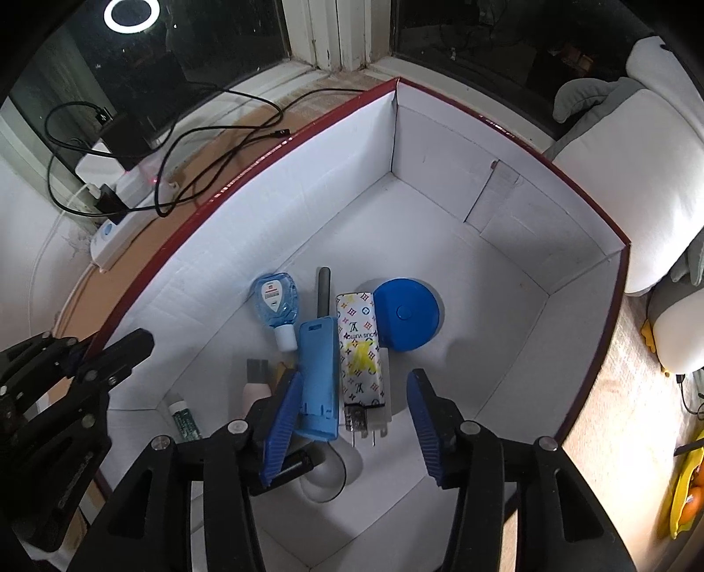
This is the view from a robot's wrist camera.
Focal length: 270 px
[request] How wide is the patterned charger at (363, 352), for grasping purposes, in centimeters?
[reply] 2.2 cm.
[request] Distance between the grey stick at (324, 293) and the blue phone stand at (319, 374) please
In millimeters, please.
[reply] 61 mm.
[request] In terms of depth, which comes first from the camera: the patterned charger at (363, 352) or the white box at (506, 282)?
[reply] The patterned charger.
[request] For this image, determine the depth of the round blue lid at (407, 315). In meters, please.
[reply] 0.178 m.
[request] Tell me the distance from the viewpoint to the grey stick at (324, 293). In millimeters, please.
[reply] 196 mm.
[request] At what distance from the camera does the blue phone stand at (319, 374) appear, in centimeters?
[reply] 16.4 cm.
